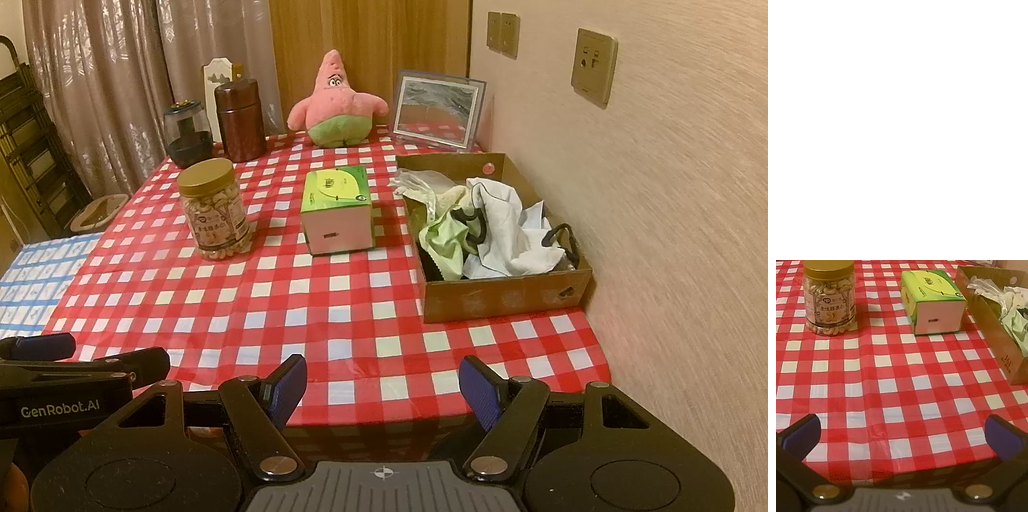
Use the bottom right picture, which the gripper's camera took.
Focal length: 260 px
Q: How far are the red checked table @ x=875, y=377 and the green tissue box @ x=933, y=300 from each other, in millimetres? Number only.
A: 168
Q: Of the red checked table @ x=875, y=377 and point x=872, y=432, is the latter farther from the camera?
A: No.
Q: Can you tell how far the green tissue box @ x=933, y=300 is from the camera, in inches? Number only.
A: 17.4
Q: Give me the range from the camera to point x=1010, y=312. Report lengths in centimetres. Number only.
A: 46.9
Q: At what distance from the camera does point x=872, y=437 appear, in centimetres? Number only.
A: 35.4
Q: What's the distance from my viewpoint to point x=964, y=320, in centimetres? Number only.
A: 54.7
